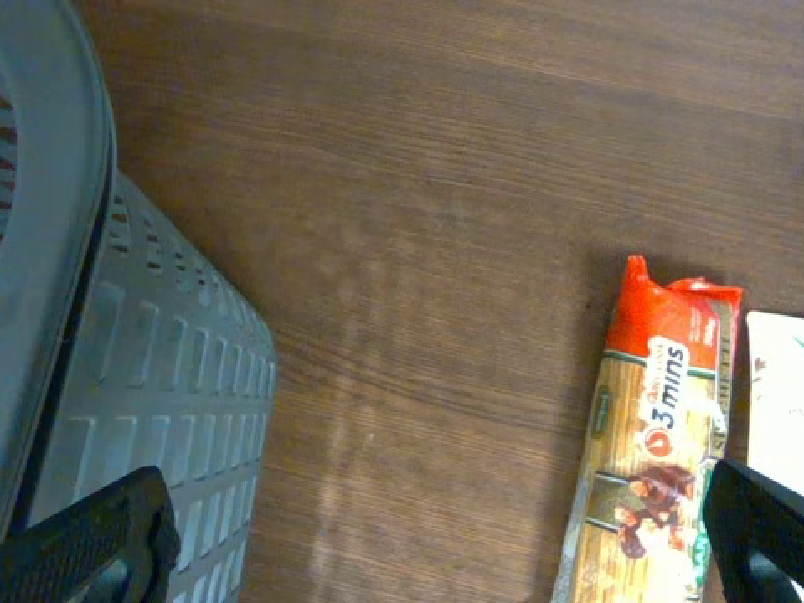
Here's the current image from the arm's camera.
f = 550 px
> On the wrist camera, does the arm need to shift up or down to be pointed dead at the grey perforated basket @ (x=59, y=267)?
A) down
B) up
B
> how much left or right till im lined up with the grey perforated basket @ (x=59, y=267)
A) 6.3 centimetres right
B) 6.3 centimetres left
B
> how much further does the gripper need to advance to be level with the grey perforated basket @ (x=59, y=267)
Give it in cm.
1.3 centimetres
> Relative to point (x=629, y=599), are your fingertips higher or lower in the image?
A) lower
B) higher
B
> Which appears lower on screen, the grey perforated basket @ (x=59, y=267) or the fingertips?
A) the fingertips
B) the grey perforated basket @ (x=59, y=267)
A
